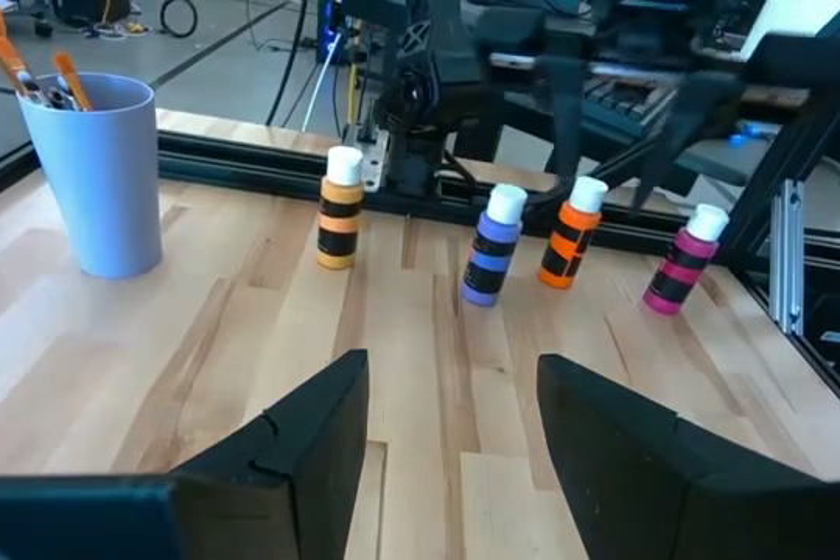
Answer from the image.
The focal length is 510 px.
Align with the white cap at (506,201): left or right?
Right.
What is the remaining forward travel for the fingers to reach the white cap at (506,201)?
Roughly 28cm.
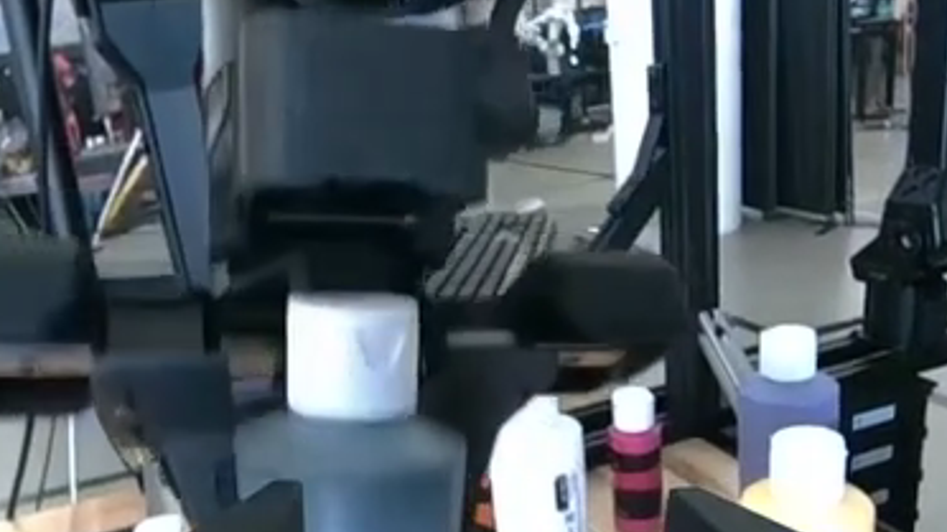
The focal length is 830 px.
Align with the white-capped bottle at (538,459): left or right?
Right.
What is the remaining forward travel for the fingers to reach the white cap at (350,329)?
Roughly 6cm.
